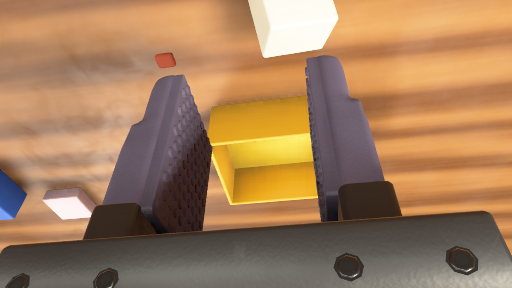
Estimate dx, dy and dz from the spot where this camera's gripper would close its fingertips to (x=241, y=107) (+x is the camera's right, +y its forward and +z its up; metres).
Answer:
(-0.011, 0.173, 0.018)

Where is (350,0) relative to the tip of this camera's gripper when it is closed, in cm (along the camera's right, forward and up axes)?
(6.4, 11.1, 8.2)

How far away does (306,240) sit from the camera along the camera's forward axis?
6.5cm

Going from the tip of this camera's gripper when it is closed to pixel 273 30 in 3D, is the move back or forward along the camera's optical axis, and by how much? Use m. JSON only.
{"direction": "forward", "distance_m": 0.057}

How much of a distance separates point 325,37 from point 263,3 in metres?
0.042

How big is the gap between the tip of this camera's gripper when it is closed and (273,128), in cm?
15.1

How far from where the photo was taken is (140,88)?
0.982 ft

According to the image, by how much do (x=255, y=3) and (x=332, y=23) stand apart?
0.045 metres

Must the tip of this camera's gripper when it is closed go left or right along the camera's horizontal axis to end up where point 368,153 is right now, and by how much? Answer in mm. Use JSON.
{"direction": "right", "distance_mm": 27}

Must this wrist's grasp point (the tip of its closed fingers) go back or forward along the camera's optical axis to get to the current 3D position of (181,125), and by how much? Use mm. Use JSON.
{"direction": "back", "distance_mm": 21}

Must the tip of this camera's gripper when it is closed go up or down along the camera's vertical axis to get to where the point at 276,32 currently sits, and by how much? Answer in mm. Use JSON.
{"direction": "up", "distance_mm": 45}

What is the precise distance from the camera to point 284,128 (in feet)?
0.916

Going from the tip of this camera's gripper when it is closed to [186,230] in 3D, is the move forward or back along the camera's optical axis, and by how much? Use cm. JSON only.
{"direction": "back", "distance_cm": 2.7}

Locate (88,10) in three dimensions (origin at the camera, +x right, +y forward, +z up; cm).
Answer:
(-11.5, 25.0, 9.1)

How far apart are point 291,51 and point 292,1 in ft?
0.102

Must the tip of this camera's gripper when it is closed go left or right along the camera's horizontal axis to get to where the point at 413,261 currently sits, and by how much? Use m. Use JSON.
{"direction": "right", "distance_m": 0.027}

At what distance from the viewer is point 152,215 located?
0.086 meters

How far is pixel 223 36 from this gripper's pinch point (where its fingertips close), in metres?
0.149

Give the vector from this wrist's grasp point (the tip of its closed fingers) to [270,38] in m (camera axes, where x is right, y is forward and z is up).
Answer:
(0.009, 0.064, 0.044)

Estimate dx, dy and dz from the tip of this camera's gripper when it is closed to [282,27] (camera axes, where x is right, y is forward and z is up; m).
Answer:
(0.014, 0.057, 0.047)
